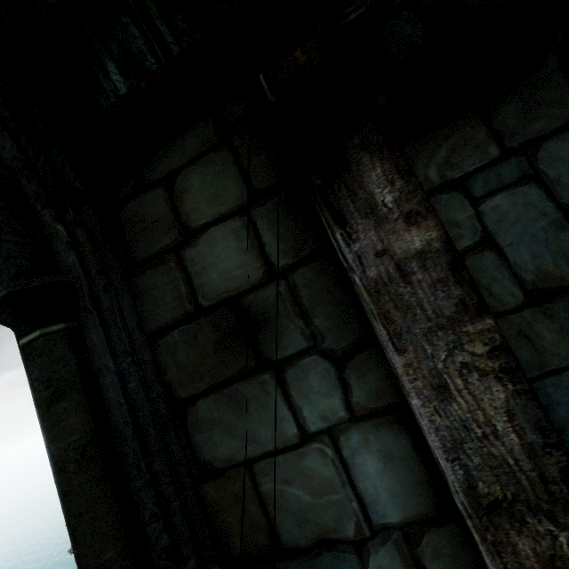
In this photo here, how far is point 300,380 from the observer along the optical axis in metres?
1.05

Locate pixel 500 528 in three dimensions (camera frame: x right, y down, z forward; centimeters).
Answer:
(64, 72, 84)

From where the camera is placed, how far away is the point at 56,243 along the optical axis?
113 centimetres

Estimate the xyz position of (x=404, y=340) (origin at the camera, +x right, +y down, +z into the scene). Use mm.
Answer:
(394, 186, 937)

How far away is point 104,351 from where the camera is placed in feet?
3.57

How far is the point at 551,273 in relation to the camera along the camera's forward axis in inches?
51.4

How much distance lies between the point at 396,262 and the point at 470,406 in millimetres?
499

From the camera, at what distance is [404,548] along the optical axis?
3.07 ft

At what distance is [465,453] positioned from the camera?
2.87ft

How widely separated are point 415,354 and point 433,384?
11cm

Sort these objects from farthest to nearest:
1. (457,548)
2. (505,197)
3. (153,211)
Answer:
1. (505,197)
2. (153,211)
3. (457,548)

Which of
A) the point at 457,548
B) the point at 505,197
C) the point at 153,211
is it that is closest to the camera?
the point at 457,548

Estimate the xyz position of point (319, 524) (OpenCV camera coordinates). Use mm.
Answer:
(124, 852, 1008)

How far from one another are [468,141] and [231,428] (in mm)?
1725

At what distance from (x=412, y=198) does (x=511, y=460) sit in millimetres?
850

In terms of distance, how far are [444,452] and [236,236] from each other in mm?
1027

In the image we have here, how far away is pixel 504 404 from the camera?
85 cm

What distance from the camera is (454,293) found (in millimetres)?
904

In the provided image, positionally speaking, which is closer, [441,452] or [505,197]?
[441,452]

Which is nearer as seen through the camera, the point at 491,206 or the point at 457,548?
the point at 457,548

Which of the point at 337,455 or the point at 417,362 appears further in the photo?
the point at 337,455

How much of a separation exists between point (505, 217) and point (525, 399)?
0.91 meters

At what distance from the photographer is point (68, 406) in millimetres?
1021
